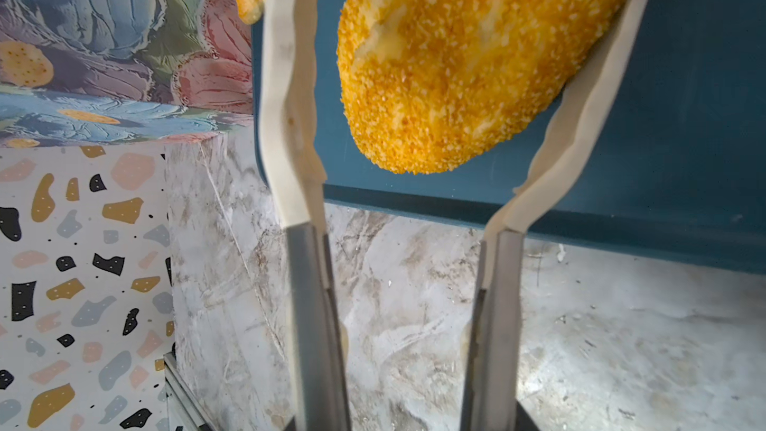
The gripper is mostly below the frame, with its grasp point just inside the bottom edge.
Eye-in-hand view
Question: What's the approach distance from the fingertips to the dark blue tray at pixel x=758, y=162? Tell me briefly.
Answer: Looks like 3.8 cm.

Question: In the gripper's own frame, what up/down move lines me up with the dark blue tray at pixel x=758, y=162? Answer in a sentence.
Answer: The gripper should go 5.3 cm up.

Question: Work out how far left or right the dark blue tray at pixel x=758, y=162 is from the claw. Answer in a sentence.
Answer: I'd say 10.4 cm right.

